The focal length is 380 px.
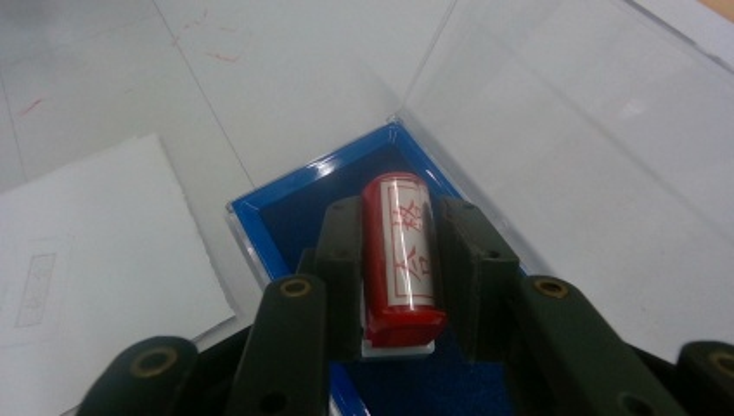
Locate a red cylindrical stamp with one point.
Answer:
(400, 255)

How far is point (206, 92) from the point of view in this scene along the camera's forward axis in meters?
0.202

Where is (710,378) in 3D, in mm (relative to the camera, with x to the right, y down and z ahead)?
(50, 24, 54)

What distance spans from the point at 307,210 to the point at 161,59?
0.141m

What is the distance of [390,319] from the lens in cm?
8.6

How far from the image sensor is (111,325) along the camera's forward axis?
145mm

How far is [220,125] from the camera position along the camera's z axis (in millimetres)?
192

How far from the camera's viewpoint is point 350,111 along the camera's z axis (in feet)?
0.645

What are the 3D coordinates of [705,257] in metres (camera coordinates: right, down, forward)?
(0.146, 0.021, 0.160)

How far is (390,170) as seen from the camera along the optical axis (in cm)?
16.2

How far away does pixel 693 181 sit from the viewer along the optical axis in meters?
0.178

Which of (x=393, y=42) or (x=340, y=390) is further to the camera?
(x=393, y=42)

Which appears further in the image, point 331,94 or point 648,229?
point 331,94

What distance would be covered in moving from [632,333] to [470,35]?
177 mm

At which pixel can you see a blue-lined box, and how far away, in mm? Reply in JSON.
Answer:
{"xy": [284, 221], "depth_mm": 150}

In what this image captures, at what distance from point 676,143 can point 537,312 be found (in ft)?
0.610

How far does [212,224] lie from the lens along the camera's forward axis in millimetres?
166

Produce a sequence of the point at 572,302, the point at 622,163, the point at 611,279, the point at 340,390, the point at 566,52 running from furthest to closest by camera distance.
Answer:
the point at 566,52
the point at 622,163
the point at 611,279
the point at 340,390
the point at 572,302
